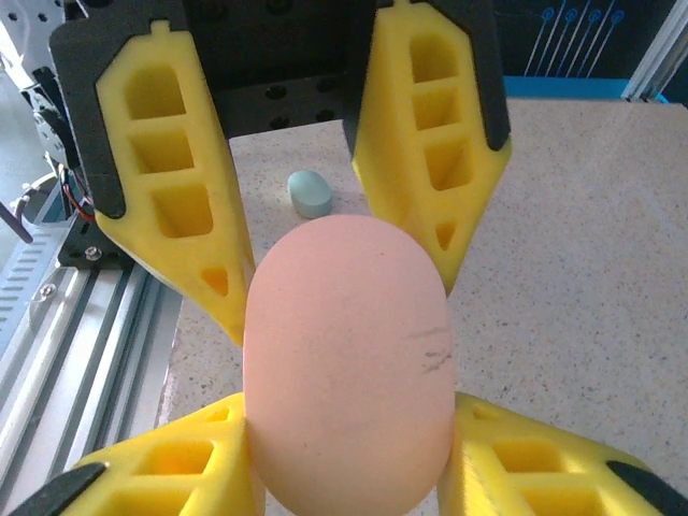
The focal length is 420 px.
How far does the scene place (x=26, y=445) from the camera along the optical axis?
30.2 centimetres

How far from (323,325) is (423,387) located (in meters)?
0.02

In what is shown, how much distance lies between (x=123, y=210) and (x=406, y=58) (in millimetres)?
65

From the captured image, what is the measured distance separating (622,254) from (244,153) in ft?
1.48

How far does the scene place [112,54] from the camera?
0.257 feet

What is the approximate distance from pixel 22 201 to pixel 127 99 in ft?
1.54

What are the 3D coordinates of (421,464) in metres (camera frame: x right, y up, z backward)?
(0.014, -0.037, -0.077)

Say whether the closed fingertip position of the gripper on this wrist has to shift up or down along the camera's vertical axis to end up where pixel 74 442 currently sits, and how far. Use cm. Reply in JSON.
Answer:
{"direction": "down", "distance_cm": 9.7}

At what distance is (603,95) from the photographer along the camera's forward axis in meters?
0.74

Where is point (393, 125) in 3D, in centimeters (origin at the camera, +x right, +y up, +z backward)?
(1.0, 2.9, -9.0)

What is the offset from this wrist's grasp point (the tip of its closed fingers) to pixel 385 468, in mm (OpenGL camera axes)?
(6, -3, 17)

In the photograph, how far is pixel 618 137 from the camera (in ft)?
1.94

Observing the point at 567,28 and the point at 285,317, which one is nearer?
the point at 285,317

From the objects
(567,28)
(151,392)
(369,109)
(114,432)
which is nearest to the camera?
(369,109)

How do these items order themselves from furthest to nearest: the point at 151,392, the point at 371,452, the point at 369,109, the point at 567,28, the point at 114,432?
1. the point at 567,28
2. the point at 151,392
3. the point at 114,432
4. the point at 369,109
5. the point at 371,452

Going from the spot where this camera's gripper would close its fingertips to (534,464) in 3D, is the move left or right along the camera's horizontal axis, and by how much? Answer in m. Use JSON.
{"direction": "right", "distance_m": 0.031}

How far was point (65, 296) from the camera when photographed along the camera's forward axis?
0.38 metres

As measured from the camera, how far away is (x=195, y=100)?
0.269 feet

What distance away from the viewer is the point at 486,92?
9.0cm

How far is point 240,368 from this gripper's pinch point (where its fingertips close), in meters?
0.27

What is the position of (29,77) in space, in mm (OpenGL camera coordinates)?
(-242, 141, -319)

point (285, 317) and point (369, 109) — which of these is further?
point (369, 109)

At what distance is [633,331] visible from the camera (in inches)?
15.32

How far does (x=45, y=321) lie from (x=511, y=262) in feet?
1.45

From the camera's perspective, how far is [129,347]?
1.175 feet

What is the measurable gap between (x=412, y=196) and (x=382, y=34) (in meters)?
0.04
